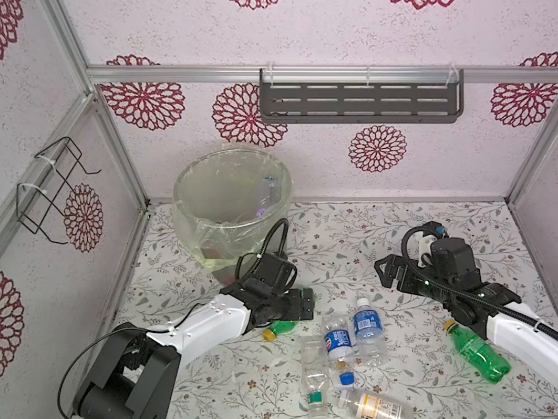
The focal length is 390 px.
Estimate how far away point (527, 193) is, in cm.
122.1
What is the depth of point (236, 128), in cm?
108.4
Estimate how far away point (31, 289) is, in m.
0.792
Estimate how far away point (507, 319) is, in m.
0.556
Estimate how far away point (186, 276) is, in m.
1.052
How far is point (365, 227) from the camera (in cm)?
116.8
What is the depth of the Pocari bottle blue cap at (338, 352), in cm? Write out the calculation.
Edge pixels: (335, 315), (342, 388)
Physical size ≈ 17.1 cm
Size in the image = √((342 − 335)² + (388 − 315)²) = 73 px
Distance from the camera = focal length × physical size / size in the image = 390 × 17.1 / 73 = 91.4 cm
